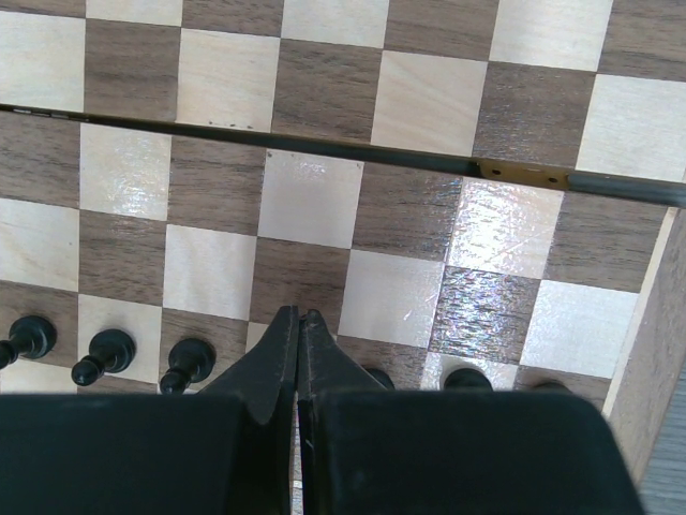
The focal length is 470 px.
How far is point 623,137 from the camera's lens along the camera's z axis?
0.141m

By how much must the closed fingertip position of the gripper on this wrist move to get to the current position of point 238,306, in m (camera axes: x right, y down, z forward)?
(-0.021, -0.003, 0.006)

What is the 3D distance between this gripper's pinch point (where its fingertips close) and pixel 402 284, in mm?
36

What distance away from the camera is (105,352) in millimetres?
150

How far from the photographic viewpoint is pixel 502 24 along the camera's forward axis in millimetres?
136

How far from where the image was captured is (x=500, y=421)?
33 millimetres

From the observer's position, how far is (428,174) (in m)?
0.145

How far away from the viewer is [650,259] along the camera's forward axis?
0.150 meters

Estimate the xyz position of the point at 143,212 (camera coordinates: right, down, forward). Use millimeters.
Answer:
(-66, -15, 148)

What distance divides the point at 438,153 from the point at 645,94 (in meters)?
0.060

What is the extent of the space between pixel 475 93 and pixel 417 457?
5.08 inches

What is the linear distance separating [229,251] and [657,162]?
13.2cm

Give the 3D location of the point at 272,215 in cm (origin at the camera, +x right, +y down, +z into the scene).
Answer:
(-2.3, -1.4, 14.8)

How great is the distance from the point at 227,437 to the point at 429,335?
127 mm

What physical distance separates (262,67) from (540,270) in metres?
0.107

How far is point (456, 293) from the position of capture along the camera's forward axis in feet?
0.502

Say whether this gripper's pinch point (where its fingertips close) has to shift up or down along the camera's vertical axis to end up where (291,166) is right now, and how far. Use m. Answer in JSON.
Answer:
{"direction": "up", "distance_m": 0.048}

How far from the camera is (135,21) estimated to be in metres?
0.136

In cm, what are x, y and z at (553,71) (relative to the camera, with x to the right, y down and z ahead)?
(6.0, -5.3, 13.8)

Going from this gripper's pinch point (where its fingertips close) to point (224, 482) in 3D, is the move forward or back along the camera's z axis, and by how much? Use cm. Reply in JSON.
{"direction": "back", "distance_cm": 11.6}

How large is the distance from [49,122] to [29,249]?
44mm

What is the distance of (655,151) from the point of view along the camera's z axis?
0.465 feet
